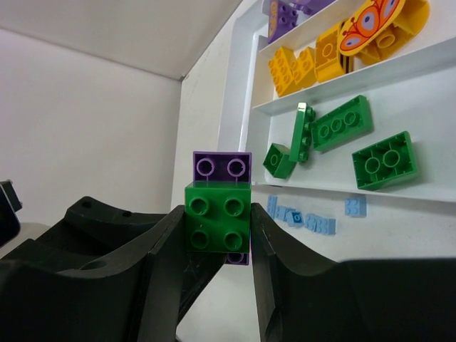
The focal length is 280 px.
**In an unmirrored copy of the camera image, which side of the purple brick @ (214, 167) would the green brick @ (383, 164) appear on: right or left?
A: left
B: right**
B

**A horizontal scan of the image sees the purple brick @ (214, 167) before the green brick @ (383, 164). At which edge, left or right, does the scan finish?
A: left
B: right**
B

